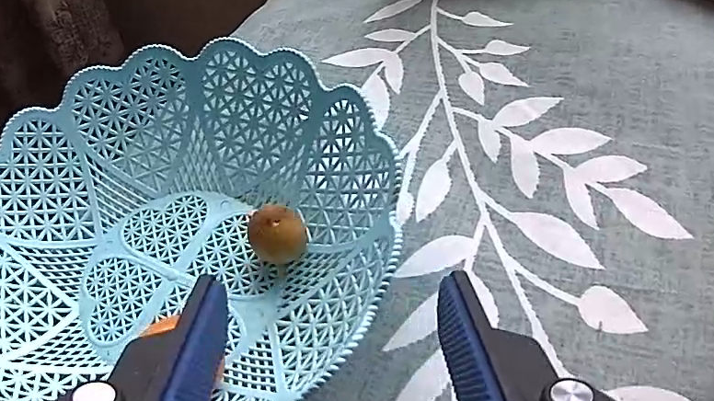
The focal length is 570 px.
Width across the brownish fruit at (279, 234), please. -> 0.026 m
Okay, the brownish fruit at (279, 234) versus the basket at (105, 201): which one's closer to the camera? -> The brownish fruit
